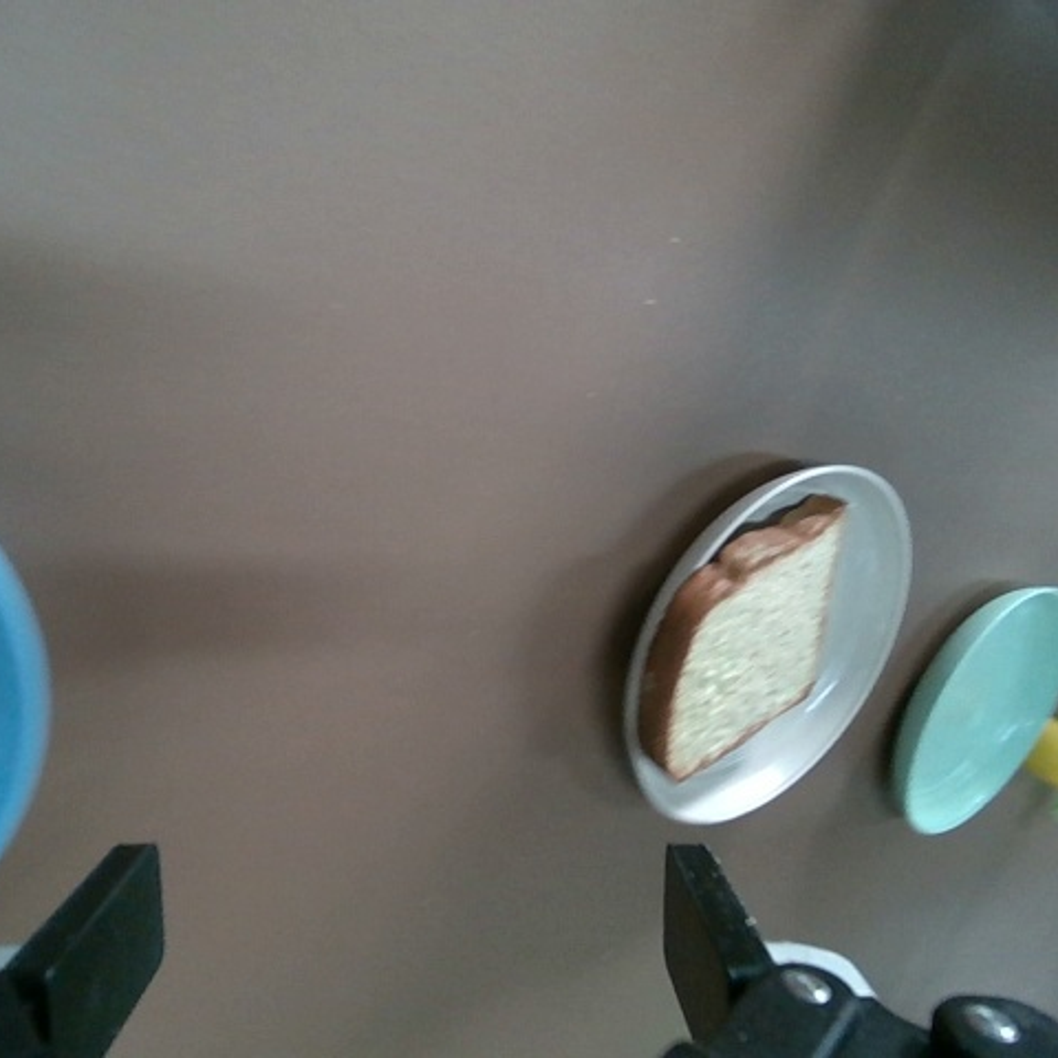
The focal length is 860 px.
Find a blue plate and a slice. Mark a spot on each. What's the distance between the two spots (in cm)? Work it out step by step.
Blue plate: at (988, 693), depth: about 64.8 cm
Slice: at (735, 655), depth: about 37.8 cm
Gap in the image plane: about 28.7 cm
Depth gap = 64.8 - 37.8 = 27.0 cm
Straight-line distance = sqrt(gap in the image plane^2 + depth gap^2) = sqrt(28.7^2 + 27.0^2) = 39.4 cm
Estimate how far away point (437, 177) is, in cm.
27.4
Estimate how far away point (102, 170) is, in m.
0.223
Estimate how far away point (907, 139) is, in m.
0.386
